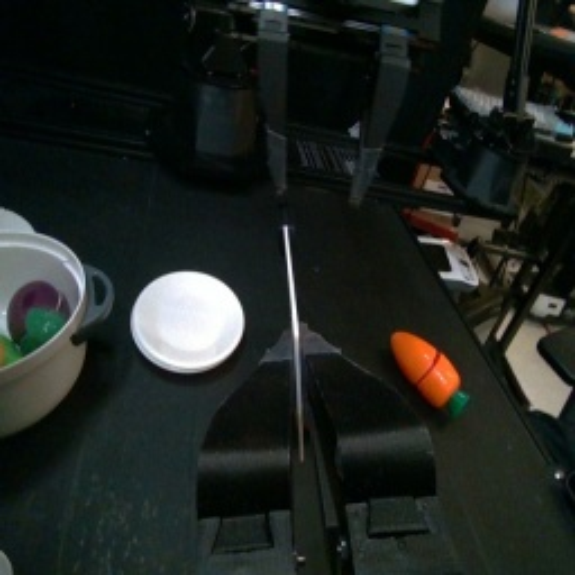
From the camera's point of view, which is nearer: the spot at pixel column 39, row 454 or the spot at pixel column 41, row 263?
The spot at pixel column 39, row 454
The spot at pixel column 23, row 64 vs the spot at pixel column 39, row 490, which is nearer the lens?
The spot at pixel column 39, row 490
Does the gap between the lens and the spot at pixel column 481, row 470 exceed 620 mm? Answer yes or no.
No
